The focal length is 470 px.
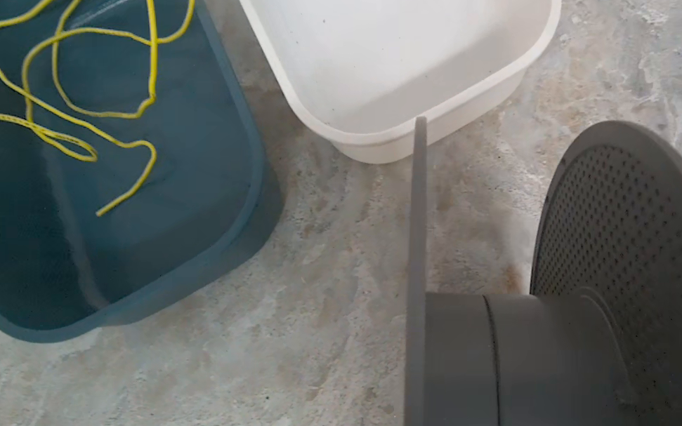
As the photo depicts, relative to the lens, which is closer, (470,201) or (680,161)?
(680,161)

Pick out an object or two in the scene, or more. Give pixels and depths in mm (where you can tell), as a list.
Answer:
- teal bin (185, 269): 249 mm
- yellow wire (153, 11)

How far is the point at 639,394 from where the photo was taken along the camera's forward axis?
0.12 meters

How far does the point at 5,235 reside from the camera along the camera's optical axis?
11.73 inches

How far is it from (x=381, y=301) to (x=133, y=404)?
0.16 meters

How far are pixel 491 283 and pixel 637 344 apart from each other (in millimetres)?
157

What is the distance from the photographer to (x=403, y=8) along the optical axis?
0.33 m

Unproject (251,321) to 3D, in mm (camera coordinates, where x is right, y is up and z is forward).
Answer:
(-53, -62, 302)

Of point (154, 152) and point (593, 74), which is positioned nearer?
point (593, 74)

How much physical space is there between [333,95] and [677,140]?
0.735ft

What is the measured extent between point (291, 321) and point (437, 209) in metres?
0.11

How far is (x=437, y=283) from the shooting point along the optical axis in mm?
282

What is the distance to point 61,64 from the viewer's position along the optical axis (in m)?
0.37

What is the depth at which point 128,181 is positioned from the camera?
337 mm

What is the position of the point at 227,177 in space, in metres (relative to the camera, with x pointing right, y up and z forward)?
(-0.073, 0.022, 0.322)

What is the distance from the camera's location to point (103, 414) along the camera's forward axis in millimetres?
309

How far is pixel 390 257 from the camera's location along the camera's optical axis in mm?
292

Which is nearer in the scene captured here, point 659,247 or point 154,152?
point 659,247
